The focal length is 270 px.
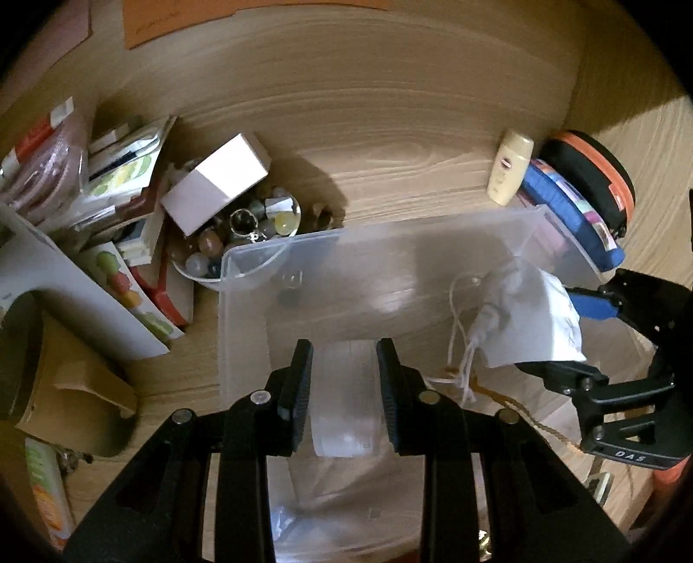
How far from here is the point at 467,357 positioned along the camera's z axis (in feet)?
0.41

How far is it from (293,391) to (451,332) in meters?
0.15

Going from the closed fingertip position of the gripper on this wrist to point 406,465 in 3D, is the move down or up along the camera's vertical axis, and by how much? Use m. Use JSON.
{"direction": "down", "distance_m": 0.080}

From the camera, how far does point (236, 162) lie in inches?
5.42

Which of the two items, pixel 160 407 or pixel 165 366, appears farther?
pixel 165 366

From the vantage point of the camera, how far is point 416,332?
190mm

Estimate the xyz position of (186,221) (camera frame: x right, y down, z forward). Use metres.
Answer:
(-0.104, -0.038, 0.148)

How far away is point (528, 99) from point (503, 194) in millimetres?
138

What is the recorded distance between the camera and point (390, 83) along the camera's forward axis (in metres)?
0.18

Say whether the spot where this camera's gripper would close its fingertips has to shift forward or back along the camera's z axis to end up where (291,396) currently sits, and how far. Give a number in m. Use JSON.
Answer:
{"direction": "back", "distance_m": 0.054}

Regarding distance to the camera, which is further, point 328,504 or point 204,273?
point 204,273

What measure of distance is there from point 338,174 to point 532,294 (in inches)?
7.89

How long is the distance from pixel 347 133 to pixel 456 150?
135mm

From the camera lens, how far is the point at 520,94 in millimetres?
208

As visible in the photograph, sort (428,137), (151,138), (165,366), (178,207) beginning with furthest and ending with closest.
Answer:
(428,137) → (165,366) → (178,207) → (151,138)

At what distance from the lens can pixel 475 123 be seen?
236mm

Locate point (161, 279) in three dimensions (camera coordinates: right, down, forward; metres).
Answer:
(-0.124, 0.000, 0.149)

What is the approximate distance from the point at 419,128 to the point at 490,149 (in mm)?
117

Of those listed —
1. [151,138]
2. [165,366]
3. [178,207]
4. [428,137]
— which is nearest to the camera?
[151,138]

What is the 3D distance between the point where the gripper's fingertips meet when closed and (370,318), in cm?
7.0

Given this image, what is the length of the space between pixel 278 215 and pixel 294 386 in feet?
0.44

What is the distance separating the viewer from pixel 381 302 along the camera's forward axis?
0.675 feet

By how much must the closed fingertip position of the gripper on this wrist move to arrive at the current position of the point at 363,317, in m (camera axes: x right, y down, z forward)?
(0.013, -0.007, 0.067)

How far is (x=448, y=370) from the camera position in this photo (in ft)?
0.56

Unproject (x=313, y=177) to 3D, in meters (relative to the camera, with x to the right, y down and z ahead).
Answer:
(-0.031, -0.097, 0.237)

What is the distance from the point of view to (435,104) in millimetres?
210
